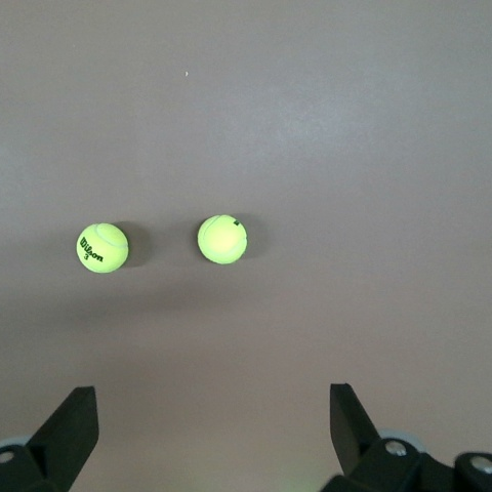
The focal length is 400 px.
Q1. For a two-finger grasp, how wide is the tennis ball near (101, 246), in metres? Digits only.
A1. 0.066

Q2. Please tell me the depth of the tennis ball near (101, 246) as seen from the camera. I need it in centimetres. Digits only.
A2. 52.0

